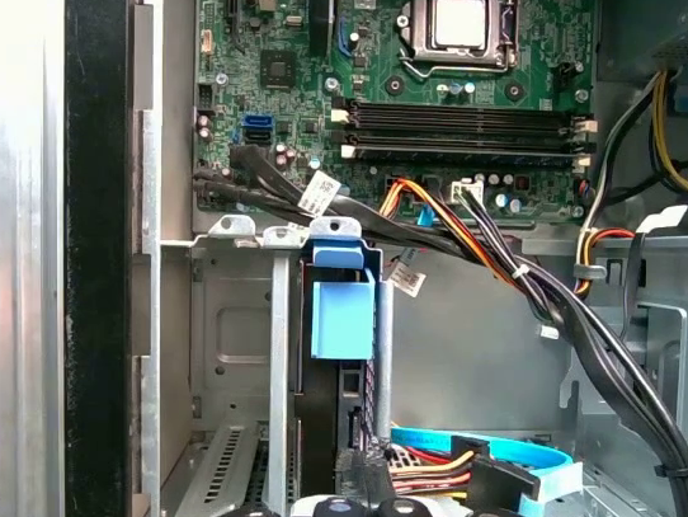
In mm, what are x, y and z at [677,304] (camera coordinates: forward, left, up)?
(241, -159, -22)

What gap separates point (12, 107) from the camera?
307 mm

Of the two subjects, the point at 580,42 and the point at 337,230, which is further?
the point at 580,42

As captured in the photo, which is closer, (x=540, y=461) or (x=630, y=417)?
(x=540, y=461)

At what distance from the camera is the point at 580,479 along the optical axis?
0.458ft

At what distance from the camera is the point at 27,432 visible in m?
0.313

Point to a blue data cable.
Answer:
(519, 452)

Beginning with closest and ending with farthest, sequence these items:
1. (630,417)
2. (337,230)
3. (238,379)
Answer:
(337,230), (630,417), (238,379)

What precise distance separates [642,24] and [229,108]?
0.792ft

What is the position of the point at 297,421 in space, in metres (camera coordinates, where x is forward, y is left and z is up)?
(0.173, 0.016, -0.057)

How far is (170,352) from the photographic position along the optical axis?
0.261 meters

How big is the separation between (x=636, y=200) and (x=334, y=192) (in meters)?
0.223

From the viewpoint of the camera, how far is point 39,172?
309mm

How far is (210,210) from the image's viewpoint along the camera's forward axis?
302mm

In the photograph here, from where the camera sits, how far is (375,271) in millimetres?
179

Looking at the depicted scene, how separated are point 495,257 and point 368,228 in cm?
7.2

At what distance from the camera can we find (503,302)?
33.7 centimetres

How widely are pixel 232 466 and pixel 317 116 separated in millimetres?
204
